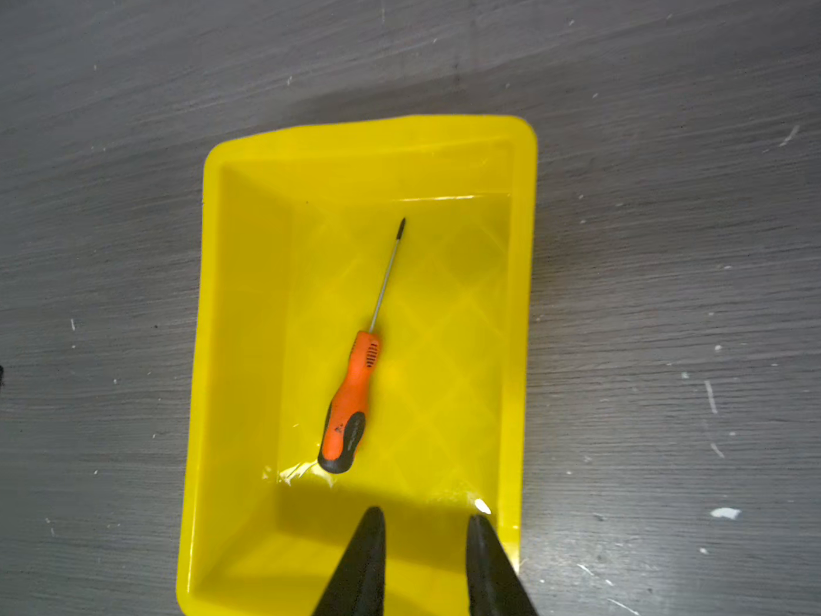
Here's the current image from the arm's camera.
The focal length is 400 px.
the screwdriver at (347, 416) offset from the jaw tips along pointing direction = 13.3 cm.
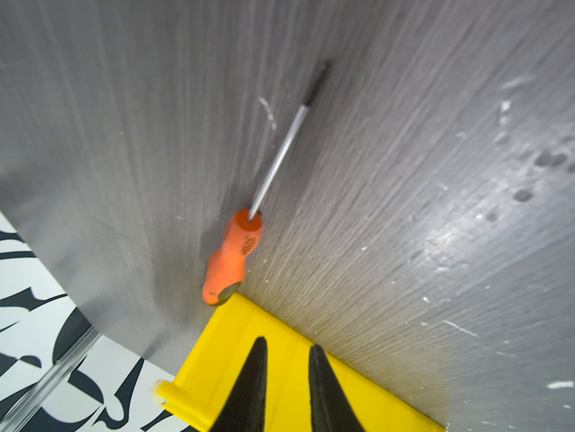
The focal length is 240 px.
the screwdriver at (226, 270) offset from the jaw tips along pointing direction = 5.3 cm.
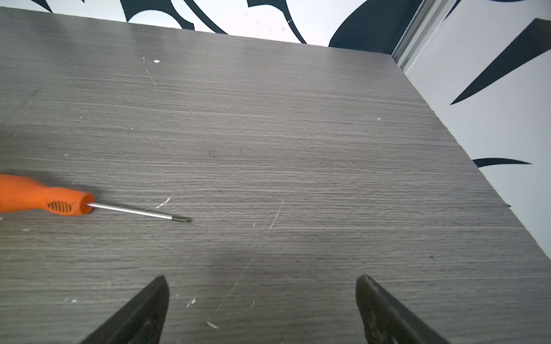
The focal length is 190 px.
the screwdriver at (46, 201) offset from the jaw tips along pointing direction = 5.1 cm.
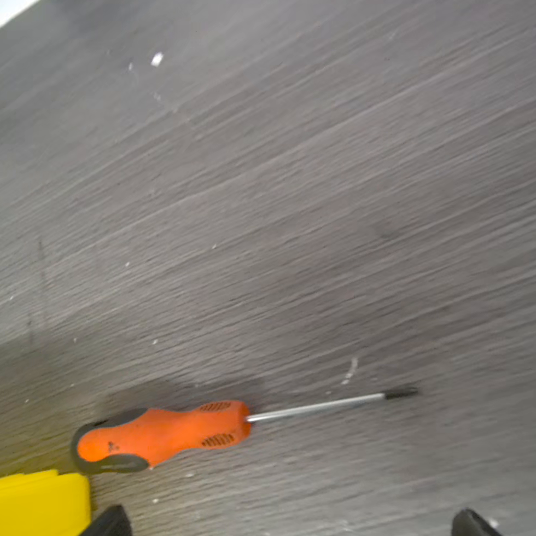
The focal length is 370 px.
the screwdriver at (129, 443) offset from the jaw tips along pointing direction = 5.8 cm.
